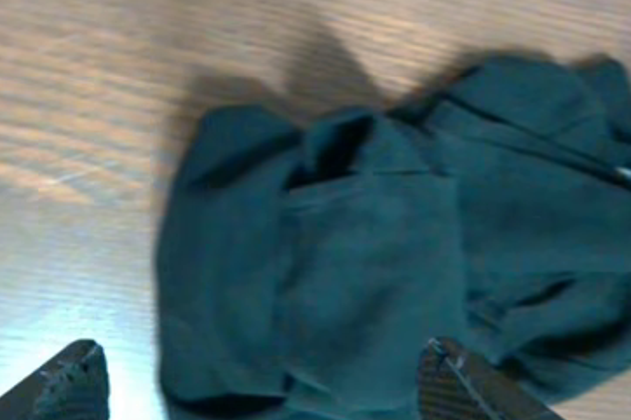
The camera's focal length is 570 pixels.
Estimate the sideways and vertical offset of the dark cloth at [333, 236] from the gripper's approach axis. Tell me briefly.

Move 0.031 m to the right and 0.069 m down.

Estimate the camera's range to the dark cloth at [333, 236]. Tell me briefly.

Roughly 0.257 m.

